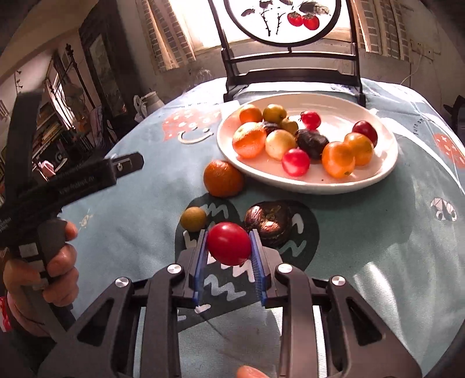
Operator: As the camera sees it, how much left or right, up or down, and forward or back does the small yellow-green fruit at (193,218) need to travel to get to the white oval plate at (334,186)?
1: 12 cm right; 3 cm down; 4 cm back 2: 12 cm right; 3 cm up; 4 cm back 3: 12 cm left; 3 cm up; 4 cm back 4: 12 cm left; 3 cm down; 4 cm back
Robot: 2
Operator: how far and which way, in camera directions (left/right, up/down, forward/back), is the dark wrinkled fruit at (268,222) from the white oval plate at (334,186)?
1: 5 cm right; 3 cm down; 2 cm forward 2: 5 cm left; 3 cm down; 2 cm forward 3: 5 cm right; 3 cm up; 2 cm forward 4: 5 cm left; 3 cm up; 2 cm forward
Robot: 2
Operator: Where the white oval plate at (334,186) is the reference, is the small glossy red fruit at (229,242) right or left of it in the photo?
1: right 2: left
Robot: 2
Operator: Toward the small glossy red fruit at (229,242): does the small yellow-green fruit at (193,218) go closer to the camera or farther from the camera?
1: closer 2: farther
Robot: 1
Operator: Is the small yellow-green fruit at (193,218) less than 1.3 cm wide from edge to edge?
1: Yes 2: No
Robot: 2
